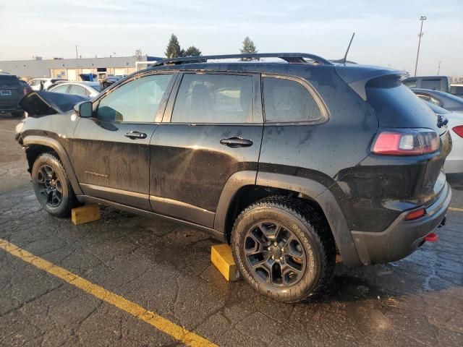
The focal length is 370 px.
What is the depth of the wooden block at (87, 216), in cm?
423.8
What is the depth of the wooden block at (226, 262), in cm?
316.4
